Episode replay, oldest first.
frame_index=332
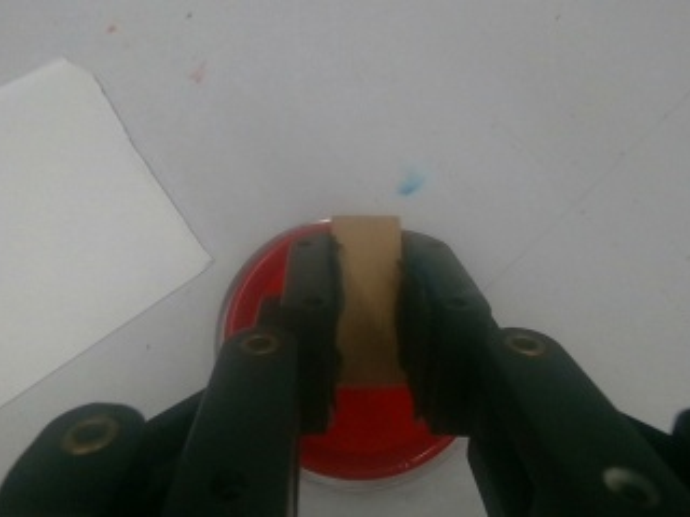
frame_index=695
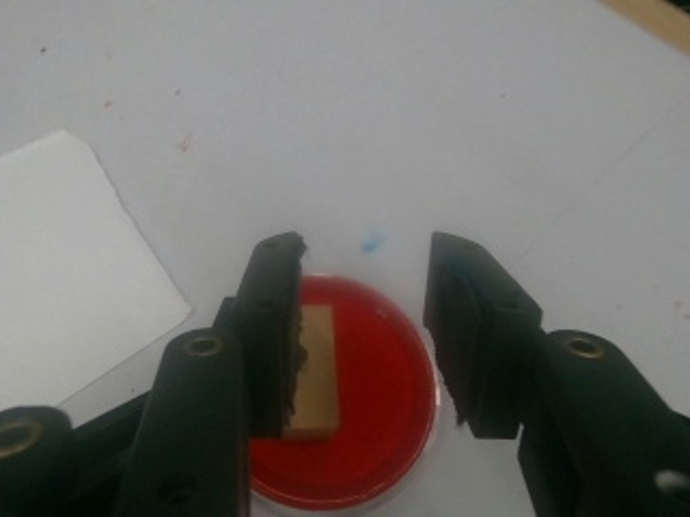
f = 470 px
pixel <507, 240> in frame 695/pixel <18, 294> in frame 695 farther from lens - Pixel <507, 240> in frame 695
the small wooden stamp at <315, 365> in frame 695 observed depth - 13.5 cm
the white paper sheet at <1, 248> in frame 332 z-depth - 14.5 cm
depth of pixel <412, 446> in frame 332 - 12.6 cm
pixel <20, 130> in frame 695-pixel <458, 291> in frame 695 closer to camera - Pixel <458, 291> in frame 695
